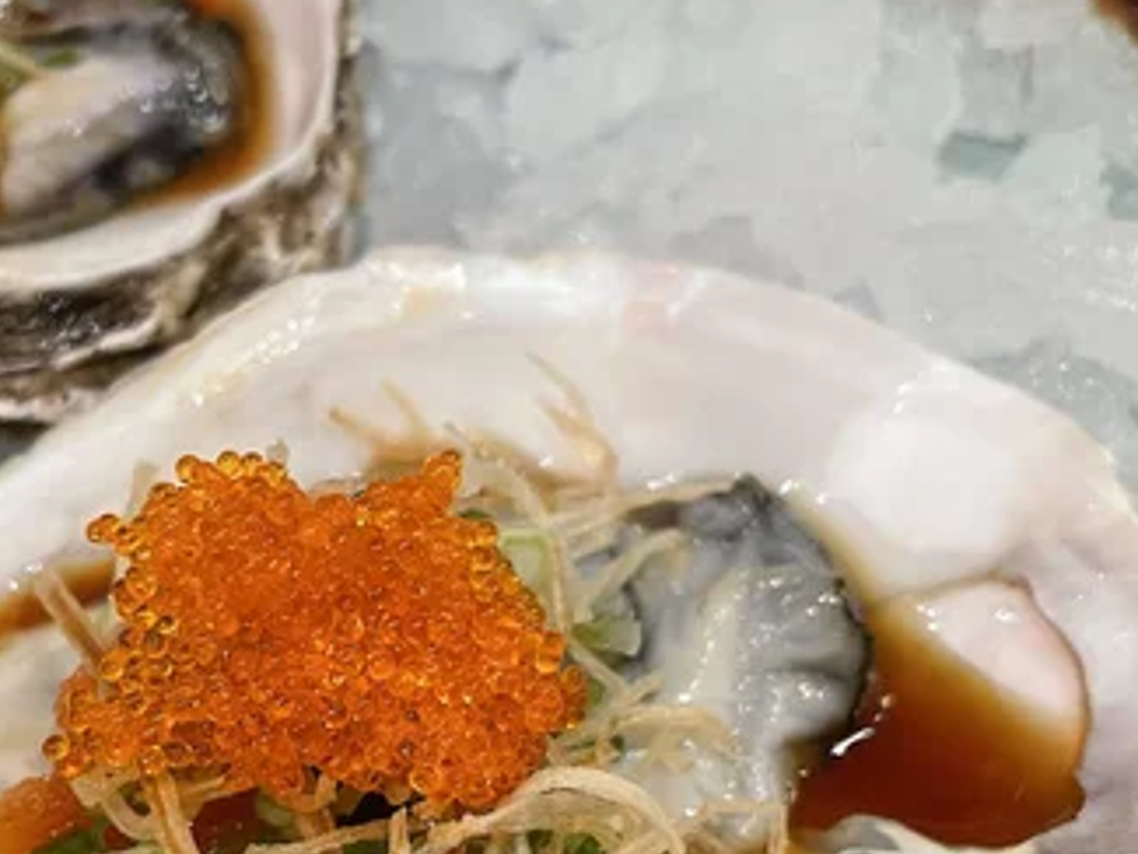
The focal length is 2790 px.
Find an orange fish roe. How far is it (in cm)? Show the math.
Location: (316, 642)
Endpoints: (127, 628), (576, 670)
Apparent size = √((576 - 127)² + (670 - 628)²) = 451 px
Actual size ≈ 3.1 cm
Distance = focal length × actual size / apparent size = 2790 × 3.1 / 451 = 19.2 cm
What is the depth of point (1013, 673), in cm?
22.0
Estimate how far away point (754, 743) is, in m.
0.216
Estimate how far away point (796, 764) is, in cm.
21.7
